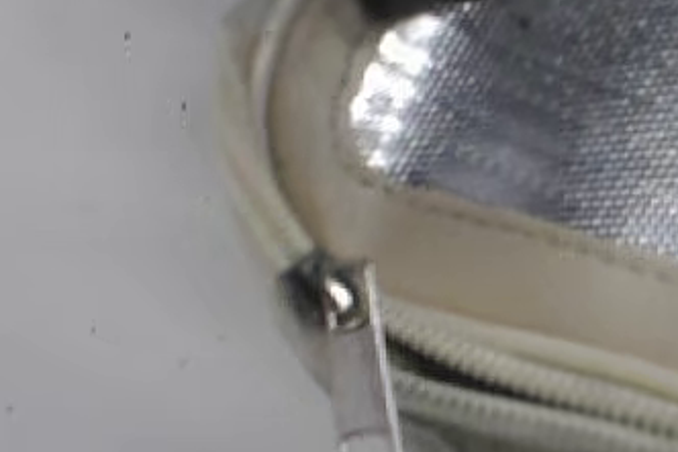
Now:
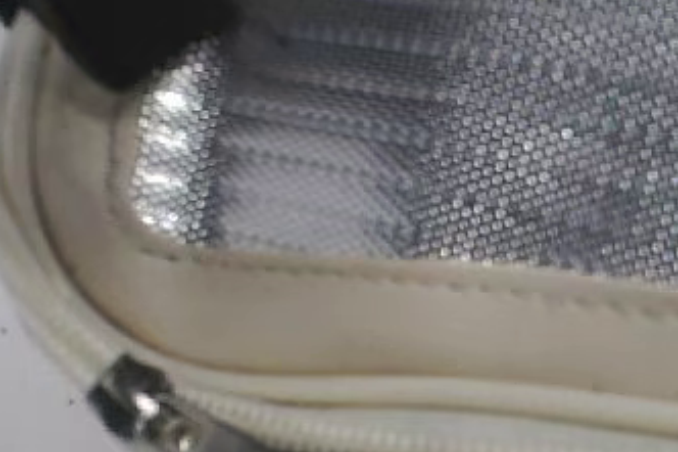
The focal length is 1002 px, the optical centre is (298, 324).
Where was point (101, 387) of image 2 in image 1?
[297, 271]
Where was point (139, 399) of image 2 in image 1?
[335, 291]
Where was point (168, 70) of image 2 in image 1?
[409, 19]
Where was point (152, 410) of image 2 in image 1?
[345, 303]
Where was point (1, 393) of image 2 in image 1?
[7, 306]
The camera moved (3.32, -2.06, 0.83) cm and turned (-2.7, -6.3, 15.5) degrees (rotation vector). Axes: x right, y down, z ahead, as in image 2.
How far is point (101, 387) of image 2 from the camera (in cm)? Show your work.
In image 1: (297, 271)
Lens distortion: small
With the camera's turn undone = (297, 271) rotated by (2.7, 6.3, -15.5) degrees = (386, 211)
Disparity in x = 386 − 101 = 285 px
Pixels from centre = 386 − 298 = 88 px
Depth = (focal length × move right − pixels from centre × move ahead) / disparity = (1002 × 3.32 − 88 × 0.83) / 285 = (3326.64 − 73.04) / 285 = 3253.6 / 285 = 11.4 cm
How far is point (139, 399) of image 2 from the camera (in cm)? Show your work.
In image 1: (335, 291)
Lens distortion: small
With the camera's turn undone = (335, 291) rotated by (2.7, 6.3, -15.5) degrees = (428, 220)
Disparity in x = 428 − 139 = 289 px
Pixels from centre = 428 − 298 = 130 px
Depth = (focal length × move right − pixels from centre × move ahead) / disparity = (1002 × 3.32 − 130 × 0.83) / 289 = (3326.64 − 107.9) / 289 = 3218.74 / 289 = 11.1 cm
